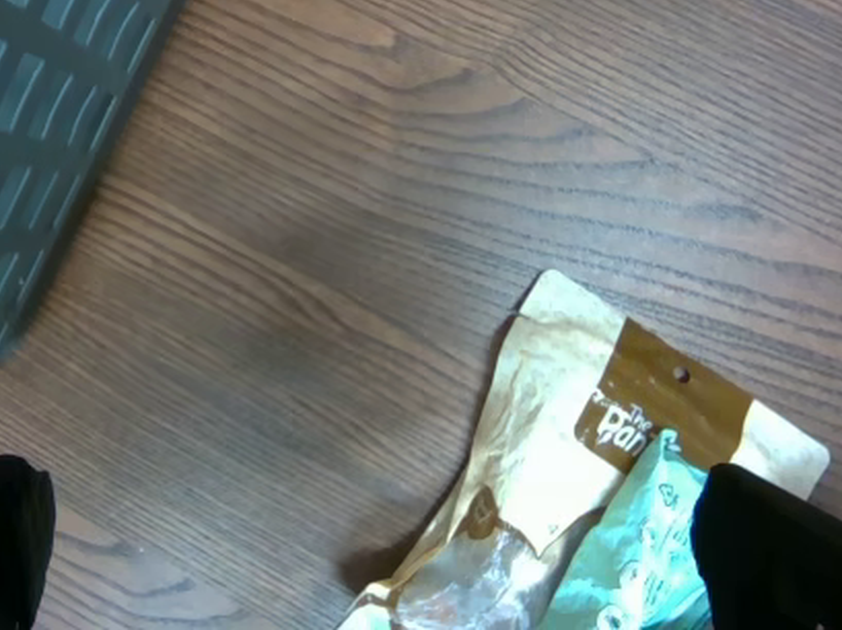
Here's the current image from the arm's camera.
(1) How far the fingers are from the snack bag at [593, 386]?
Solution: 24.1 cm
